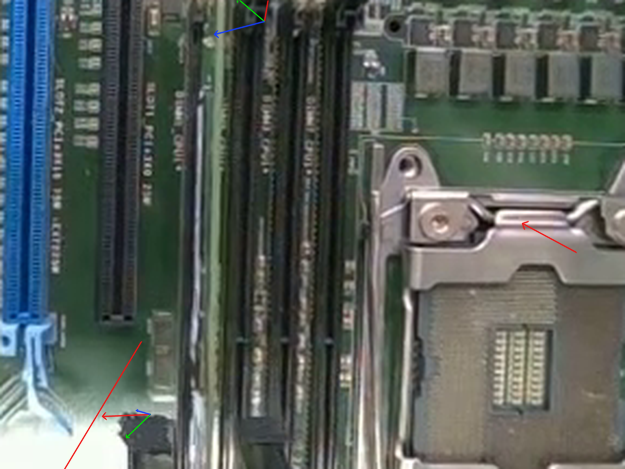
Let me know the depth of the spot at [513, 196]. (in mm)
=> 208 millimeters
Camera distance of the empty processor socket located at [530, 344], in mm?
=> 213 millimeters
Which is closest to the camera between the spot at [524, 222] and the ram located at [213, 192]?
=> the ram located at [213, 192]
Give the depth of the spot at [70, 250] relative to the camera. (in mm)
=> 191 millimeters
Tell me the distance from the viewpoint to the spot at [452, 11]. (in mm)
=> 205 millimeters
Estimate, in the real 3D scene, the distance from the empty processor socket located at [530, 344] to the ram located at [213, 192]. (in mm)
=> 90 millimeters
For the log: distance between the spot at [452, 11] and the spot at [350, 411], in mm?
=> 96 millimeters
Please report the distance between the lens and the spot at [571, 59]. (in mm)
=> 205 millimeters
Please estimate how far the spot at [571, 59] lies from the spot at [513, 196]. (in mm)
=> 34 millimeters
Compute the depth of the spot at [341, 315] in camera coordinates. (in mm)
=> 203 millimeters
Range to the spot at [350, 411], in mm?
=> 207 millimeters
